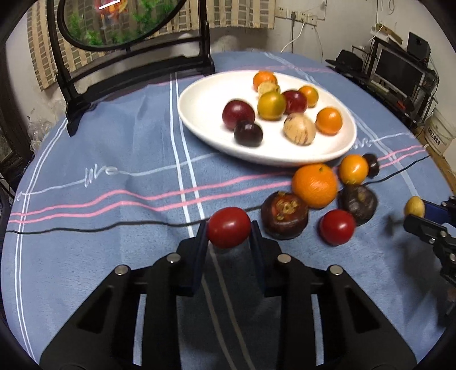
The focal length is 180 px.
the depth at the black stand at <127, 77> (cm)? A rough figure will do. Roughly 30 cm
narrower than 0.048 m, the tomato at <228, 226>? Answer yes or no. Yes
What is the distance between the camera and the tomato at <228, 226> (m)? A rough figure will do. Roughly 0.11 m
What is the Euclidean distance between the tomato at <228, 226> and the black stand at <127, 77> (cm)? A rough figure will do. Roughly 39 cm
